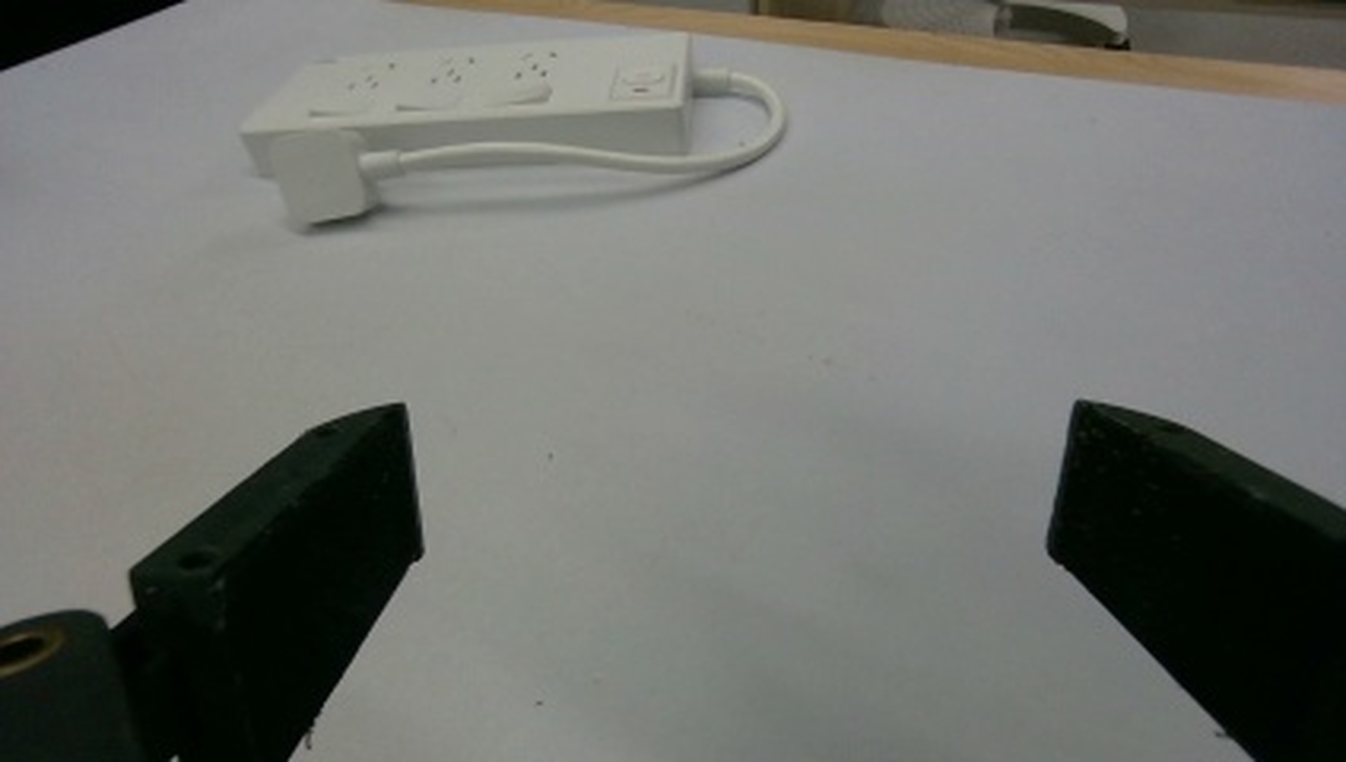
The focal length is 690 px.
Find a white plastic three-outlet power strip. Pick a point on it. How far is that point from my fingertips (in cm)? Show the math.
Where the fingertips would meet: at (726, 420), depth ≈ 11.2 cm
White plastic three-outlet power strip: at (557, 103), depth ≈ 31.1 cm
Forward = object depth - fingertip depth = 31.1 - 11.2 = 19.9 cm
Right of the fingertips ≈ -6.1 cm
Down from the fingertips ≈ -13.2 cm
Straight-line distance = sqrt(forward^2 + right^2 + down^2) = sqrt(19.9^2 + (-6.1)^2 + (-13.2)^2) = 24.6 cm
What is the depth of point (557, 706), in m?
0.150
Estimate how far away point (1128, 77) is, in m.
0.376
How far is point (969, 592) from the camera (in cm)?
16.0
